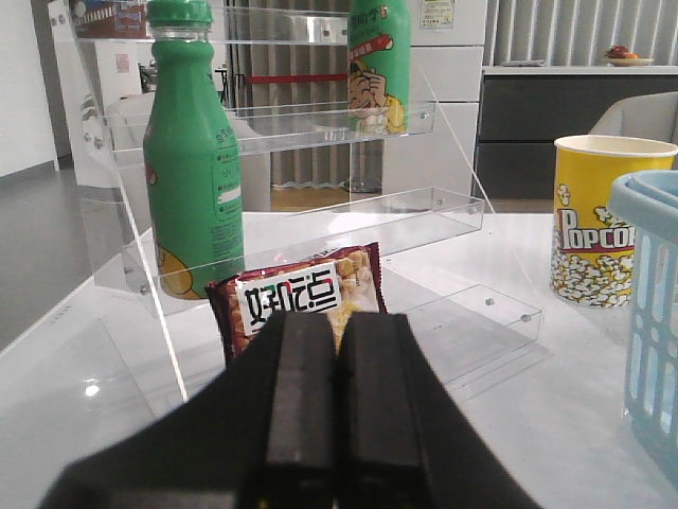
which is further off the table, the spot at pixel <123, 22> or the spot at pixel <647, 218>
spot at pixel <123, 22>
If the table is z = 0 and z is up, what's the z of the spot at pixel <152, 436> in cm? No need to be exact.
22
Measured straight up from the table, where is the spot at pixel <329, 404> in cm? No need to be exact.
22
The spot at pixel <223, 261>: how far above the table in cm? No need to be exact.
13
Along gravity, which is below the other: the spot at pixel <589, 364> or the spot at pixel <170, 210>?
spot at pixel <589, 364>
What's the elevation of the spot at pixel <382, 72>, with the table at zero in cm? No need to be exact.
25
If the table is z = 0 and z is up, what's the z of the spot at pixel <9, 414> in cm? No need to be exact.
0
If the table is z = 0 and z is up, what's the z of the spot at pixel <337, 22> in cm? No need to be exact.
30
